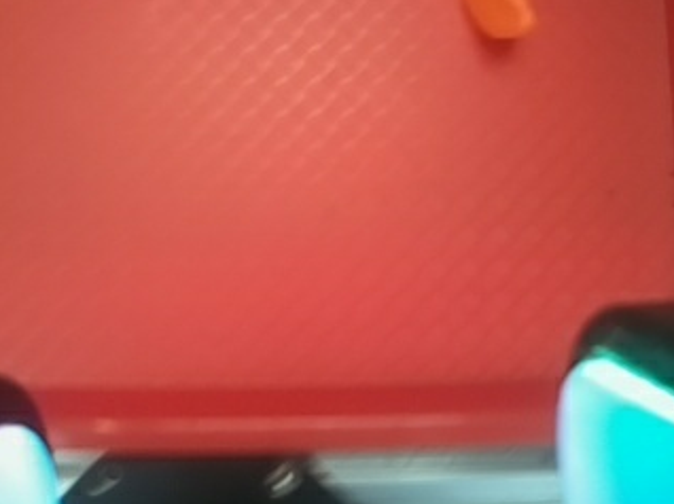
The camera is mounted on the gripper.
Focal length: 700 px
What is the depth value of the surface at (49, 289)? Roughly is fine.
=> 27 cm.
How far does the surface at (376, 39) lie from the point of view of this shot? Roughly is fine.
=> 28 cm.
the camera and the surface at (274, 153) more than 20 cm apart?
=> Yes.
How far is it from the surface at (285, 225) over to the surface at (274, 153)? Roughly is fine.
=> 3 cm.
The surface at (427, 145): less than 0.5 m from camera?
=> Yes.
